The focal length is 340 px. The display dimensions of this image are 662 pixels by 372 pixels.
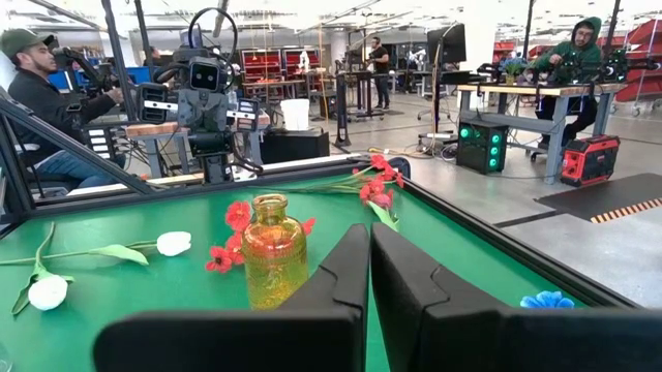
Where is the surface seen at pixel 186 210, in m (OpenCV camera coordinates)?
(-0.267, 0.044, 0.621)

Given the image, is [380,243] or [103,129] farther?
[103,129]

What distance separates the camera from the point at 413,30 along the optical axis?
4888 millimetres

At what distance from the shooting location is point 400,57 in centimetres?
501.7

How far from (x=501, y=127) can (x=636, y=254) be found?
1.580 metres

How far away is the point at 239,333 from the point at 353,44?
5256 millimetres

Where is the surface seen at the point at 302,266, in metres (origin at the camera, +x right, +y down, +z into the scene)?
(-0.029, 0.077, 0.326)

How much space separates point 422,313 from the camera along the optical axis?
62mm

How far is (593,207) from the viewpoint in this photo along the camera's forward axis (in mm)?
2458

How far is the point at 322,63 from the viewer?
4.793 metres

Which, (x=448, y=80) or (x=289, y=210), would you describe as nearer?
(x=289, y=210)

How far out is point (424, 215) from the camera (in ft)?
1.822

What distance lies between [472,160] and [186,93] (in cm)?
333.3

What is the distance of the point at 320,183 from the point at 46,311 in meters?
0.485

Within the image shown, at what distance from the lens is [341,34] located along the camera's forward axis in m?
4.781

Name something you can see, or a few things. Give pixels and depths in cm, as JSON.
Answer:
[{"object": "table", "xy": [155, 284], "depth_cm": 40.8}]

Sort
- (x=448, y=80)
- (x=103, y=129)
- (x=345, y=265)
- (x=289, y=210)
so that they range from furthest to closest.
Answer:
(x=448, y=80) → (x=103, y=129) → (x=289, y=210) → (x=345, y=265)

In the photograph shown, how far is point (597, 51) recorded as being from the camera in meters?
2.816
